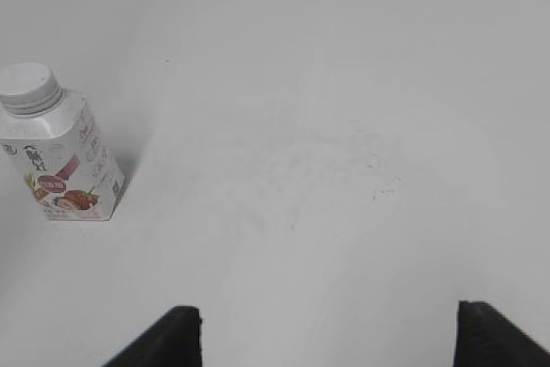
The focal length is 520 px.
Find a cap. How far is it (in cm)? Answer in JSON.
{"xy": [28, 88], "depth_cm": 35.7}
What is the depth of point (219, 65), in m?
0.570
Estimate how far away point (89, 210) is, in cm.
43.2
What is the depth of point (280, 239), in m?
0.430
